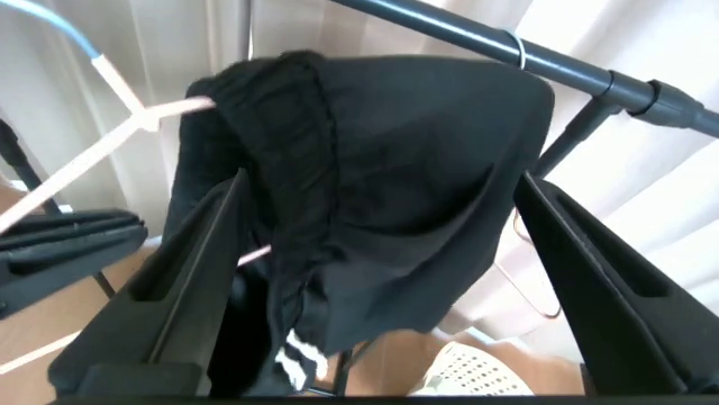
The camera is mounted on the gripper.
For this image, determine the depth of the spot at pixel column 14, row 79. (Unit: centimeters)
85.3 cm, roughly.
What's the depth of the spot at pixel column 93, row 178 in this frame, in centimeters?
It's about 109.5 cm away.
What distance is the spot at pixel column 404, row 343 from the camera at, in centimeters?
Roughly 140.4 cm from the viewpoint.
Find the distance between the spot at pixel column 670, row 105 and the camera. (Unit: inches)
13.6 in or so.
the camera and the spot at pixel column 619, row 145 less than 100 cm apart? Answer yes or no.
Yes
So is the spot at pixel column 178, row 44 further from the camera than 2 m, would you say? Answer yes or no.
No
